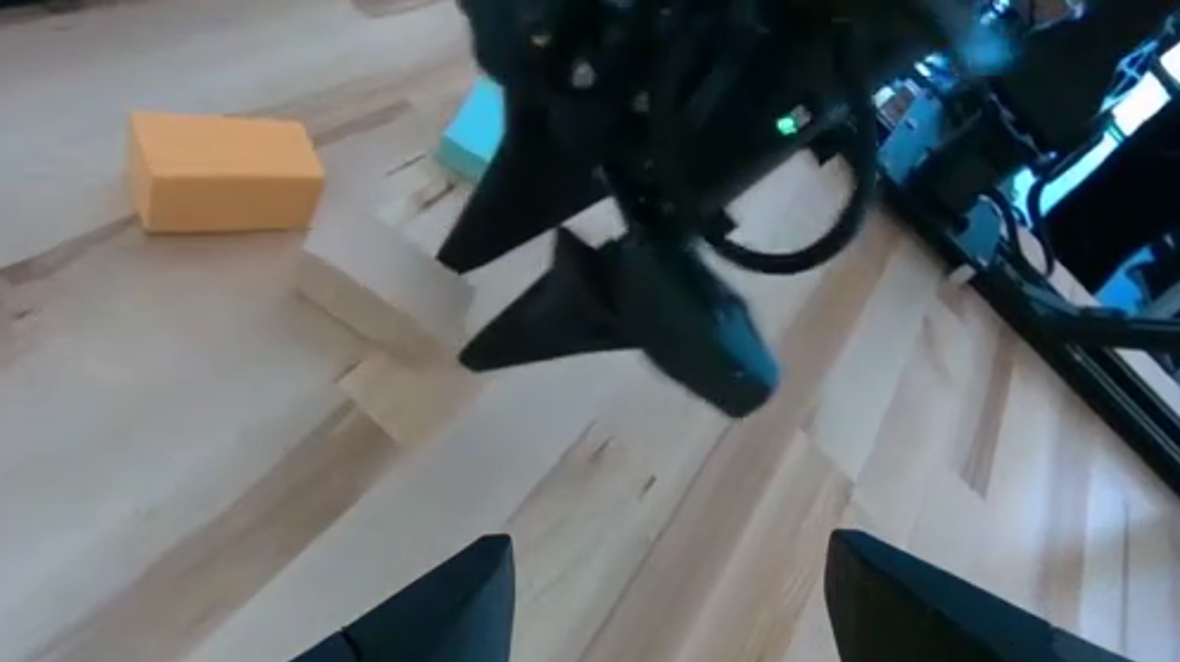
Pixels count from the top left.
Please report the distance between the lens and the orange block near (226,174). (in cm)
27.0 centimeters
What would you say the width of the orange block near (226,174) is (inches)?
1.6 inches
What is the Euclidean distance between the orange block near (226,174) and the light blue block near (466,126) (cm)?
13.4 centimeters
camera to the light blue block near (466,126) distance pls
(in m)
0.371 meters
